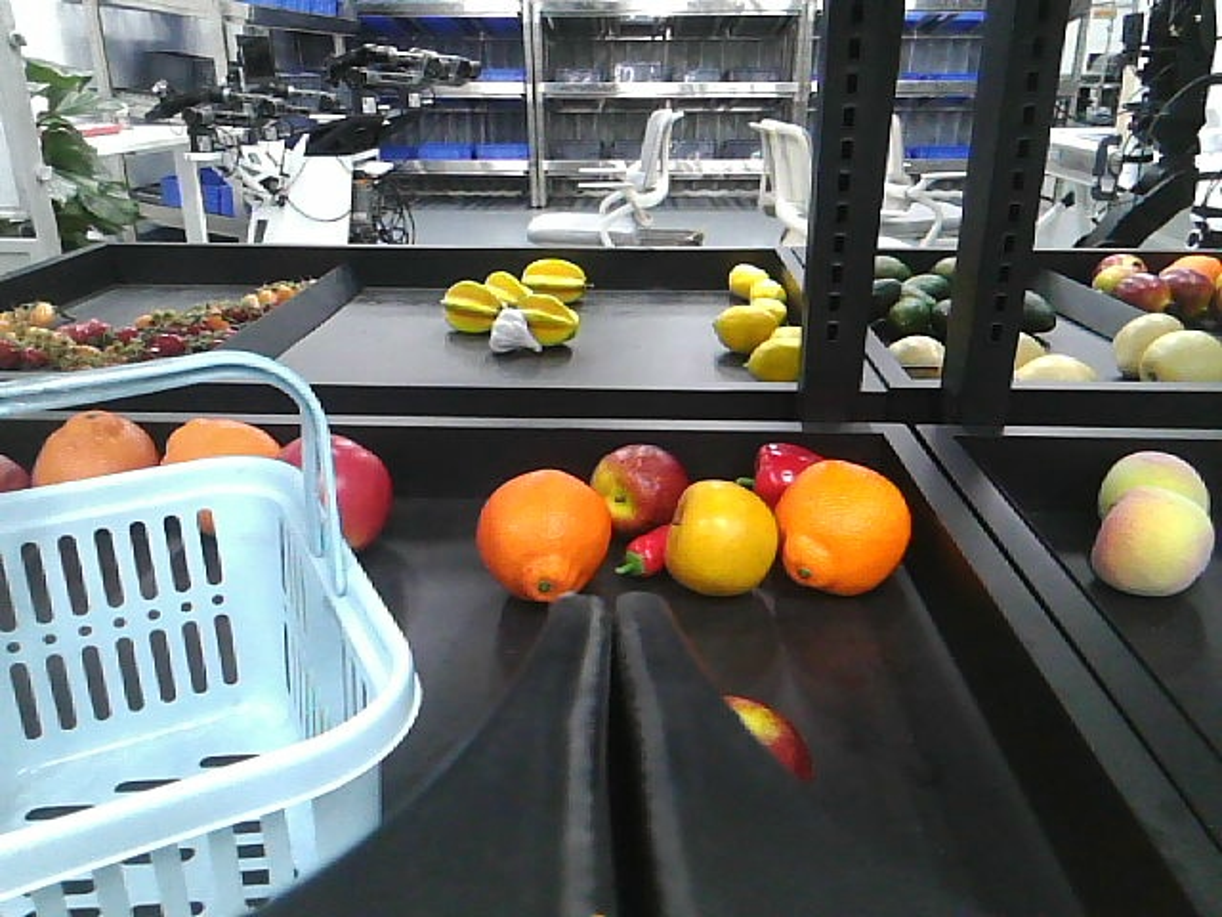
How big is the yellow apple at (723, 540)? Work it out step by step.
Physical size ≈ 7.9 cm
Edge pixels: (705, 595), (741, 486)
Apparent size = √((741 - 705)² + (595 - 486)²) = 115 px
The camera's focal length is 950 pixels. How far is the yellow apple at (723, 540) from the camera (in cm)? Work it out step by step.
Depth = focal length · physical size / apparent size = 950 · 7.9 / 115 = 65.3 cm
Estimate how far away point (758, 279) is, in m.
1.39
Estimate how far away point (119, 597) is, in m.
0.50
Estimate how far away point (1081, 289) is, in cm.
134.9
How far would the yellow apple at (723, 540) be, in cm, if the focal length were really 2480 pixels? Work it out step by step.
Depth = focal length · physical size / apparent size = 2480 · 7.9 / 115 = 170.4 cm
